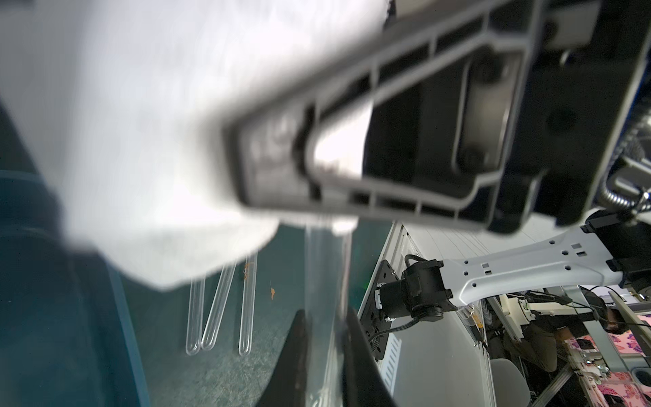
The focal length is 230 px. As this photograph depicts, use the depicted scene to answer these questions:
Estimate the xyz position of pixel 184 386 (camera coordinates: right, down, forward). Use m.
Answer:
(-0.130, 0.169, 0.216)

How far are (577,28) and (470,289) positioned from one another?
39.3 centimetres

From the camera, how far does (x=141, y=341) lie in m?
0.21

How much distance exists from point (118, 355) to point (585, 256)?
51.2cm

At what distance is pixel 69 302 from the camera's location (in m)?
0.18

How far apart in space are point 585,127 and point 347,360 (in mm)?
90

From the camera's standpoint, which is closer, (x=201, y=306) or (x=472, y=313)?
(x=201, y=306)

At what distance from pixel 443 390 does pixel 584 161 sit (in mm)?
638

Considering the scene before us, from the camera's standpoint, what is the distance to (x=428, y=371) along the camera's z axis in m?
0.50

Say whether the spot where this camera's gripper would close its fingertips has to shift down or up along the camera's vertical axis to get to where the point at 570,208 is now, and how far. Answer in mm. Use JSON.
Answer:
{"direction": "up", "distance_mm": 47}

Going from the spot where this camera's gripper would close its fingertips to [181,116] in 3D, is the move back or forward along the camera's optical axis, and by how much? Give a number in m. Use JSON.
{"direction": "back", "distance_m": 0.061}

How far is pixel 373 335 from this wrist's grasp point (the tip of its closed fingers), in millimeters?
377

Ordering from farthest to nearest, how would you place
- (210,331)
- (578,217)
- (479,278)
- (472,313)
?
(472,313)
(479,278)
(210,331)
(578,217)

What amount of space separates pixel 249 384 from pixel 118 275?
18.0 centimetres

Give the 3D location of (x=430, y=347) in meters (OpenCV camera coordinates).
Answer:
(0.258, 0.337, 0.542)

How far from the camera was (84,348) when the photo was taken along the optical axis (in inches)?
7.12

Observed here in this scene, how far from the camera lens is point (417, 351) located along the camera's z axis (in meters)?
0.50

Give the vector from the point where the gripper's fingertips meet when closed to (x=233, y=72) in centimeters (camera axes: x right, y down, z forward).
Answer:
(-1.4, -6.9, -6.0)

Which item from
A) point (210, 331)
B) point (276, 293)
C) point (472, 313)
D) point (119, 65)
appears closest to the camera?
point (119, 65)

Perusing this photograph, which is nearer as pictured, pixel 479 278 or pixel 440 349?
pixel 479 278

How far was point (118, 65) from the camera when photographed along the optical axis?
0.03 metres

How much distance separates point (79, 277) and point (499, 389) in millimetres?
1278

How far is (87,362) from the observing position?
179 millimetres

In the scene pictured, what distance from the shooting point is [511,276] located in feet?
1.12

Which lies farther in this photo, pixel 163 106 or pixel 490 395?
pixel 490 395

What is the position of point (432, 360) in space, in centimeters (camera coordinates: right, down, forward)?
(25.4, 35.4, 52.6)

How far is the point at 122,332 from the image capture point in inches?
6.16
